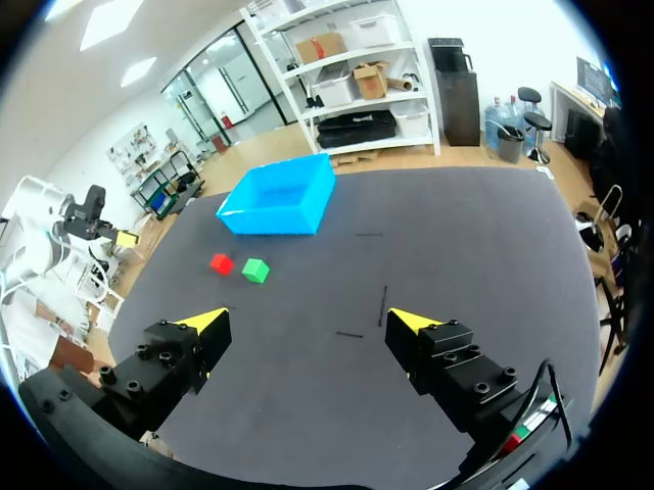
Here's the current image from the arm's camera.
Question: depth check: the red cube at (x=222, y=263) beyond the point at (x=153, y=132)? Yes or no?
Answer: no

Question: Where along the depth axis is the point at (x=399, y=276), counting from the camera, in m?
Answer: 0.278 m

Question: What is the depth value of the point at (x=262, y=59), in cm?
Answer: 258.1 cm

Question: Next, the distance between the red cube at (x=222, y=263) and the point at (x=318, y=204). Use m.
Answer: 0.221 m

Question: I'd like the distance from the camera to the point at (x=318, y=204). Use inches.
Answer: 15.4 in

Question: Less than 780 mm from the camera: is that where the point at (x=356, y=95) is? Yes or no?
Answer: no

